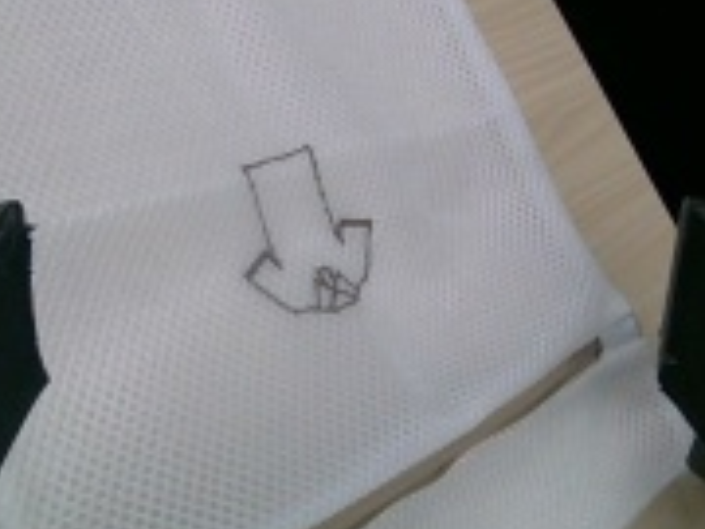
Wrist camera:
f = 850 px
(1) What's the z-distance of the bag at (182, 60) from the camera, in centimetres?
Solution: Approx. 30.1 cm
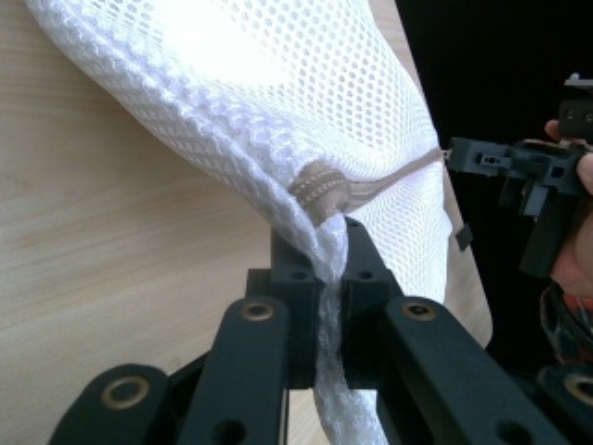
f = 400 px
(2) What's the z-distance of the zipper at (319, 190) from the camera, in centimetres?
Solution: Approx. 9.8 cm
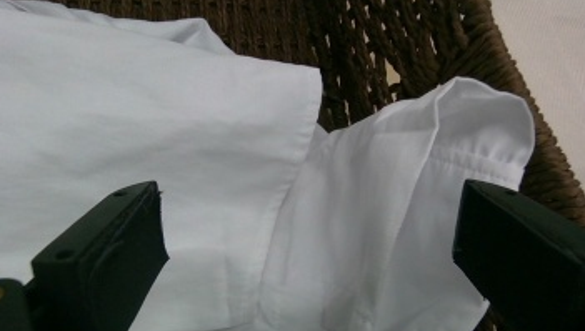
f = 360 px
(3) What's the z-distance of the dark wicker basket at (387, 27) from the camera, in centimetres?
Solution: Approx. 19.4 cm
